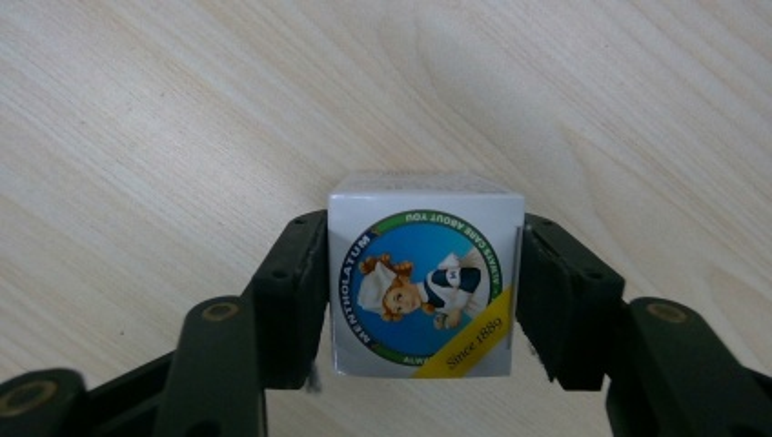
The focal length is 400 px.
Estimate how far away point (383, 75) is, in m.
0.15
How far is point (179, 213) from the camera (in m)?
0.15
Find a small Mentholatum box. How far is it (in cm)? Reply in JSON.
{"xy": [426, 228], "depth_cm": 7.4}
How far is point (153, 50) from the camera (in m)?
0.14
